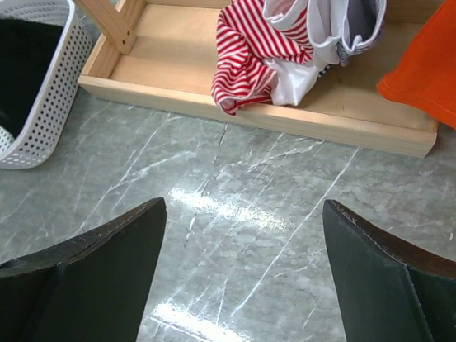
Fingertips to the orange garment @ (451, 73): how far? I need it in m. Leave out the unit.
0.225
